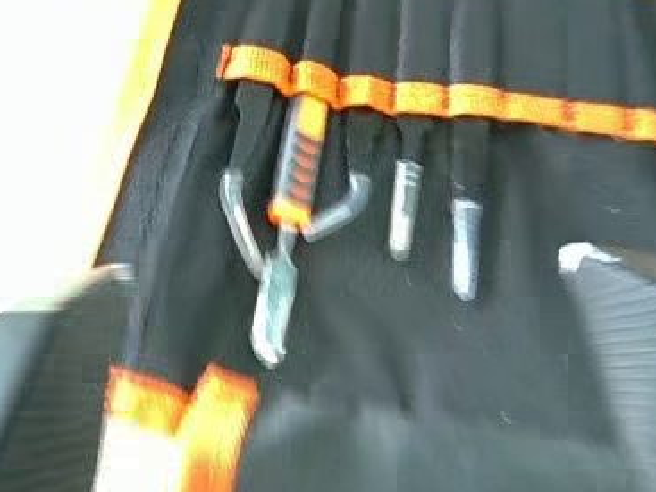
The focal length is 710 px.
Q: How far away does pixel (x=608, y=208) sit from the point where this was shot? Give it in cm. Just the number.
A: 18.3
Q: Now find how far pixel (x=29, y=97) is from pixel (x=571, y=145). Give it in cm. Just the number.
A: 14.8
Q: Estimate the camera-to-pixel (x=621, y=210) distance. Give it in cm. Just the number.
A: 18.3
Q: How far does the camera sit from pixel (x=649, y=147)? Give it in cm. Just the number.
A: 19.3
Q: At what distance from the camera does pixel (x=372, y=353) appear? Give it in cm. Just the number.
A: 15.9
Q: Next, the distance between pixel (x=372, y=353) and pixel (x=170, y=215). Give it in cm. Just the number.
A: 5.7
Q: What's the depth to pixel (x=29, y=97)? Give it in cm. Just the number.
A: 18.6
